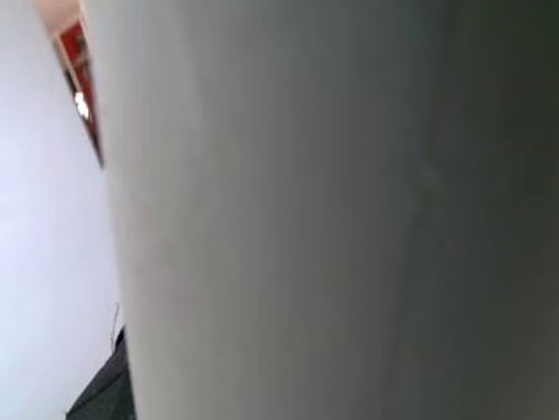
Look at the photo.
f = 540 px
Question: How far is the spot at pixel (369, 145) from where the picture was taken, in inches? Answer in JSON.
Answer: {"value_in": 2.1}

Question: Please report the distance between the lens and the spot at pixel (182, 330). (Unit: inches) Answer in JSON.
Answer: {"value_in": 2.2}

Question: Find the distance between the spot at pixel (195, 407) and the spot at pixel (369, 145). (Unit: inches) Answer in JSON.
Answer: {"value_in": 1.3}

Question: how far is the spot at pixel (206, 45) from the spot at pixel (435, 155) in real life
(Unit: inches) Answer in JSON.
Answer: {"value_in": 1.0}

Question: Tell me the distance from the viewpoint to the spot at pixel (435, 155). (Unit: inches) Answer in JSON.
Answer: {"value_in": 2.1}

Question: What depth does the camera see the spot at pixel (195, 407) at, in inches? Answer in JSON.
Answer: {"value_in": 2.2}

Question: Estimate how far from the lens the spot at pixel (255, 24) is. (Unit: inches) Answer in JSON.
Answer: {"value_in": 2.0}

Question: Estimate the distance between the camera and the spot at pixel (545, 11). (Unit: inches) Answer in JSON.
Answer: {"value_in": 2.0}

